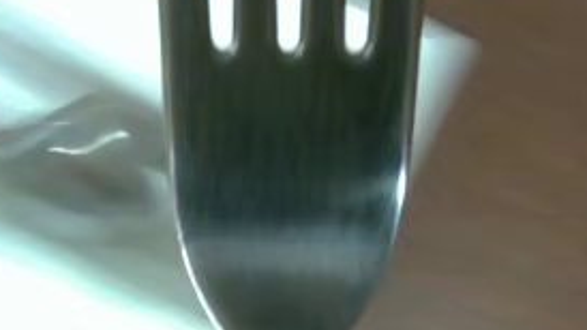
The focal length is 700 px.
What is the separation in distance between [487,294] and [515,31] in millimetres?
102

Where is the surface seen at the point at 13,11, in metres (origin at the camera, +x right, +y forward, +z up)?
(-0.099, 0.250, 0.054)

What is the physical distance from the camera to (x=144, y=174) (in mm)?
243

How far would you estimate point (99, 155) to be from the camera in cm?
24.3

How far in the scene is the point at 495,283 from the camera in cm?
27.4

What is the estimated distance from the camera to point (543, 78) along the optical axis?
0.275 m

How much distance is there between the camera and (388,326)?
271 millimetres

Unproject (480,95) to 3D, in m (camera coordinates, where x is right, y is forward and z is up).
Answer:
(0.071, 0.273, 0.026)

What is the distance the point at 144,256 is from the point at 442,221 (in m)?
0.115

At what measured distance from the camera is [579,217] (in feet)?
0.905

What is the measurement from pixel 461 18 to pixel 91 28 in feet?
0.449

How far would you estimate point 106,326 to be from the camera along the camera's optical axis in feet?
0.850

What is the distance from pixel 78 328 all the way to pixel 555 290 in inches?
7.41

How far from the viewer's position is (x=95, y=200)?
0.240 m

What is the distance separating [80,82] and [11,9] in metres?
0.034

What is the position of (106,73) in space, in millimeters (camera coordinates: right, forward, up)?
(-68, 253, 32)

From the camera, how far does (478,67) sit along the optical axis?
27.3 cm
